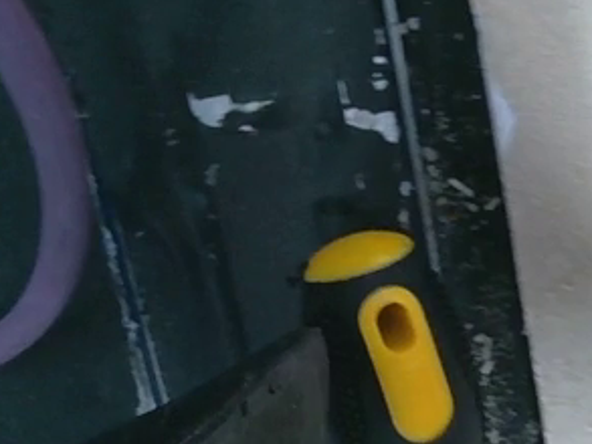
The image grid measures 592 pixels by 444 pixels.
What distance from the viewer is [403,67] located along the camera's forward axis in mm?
167

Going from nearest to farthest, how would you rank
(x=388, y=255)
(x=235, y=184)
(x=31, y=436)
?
(x=388, y=255) → (x=235, y=184) → (x=31, y=436)

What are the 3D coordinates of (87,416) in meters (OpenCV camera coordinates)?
(-0.041, 0.041, 0.202)

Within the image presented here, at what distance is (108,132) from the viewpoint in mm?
185

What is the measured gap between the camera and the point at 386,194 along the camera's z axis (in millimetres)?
174

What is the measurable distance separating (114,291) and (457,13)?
8.9 cm

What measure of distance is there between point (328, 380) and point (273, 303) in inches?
1.45

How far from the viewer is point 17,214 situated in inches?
7.60

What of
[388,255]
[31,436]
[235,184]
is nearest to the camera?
[388,255]

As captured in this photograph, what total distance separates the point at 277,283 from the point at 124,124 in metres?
0.04

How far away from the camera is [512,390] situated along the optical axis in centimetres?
17.8

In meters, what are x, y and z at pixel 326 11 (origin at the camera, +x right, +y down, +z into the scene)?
(0.006, -0.040, 0.168)

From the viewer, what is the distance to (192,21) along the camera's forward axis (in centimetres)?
17.4

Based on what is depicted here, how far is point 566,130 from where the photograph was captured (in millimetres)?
160

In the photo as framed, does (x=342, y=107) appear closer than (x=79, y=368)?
Yes

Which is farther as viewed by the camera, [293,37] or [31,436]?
[31,436]

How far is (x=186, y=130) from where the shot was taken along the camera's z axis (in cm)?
18.1

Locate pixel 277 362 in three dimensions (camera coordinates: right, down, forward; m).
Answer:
(-0.002, 0.019, 0.127)

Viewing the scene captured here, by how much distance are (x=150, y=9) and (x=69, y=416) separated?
87mm

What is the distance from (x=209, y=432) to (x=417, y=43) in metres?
0.09

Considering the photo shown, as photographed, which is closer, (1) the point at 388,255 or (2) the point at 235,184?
(1) the point at 388,255

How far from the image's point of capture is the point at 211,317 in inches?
7.50

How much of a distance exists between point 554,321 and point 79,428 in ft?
0.34
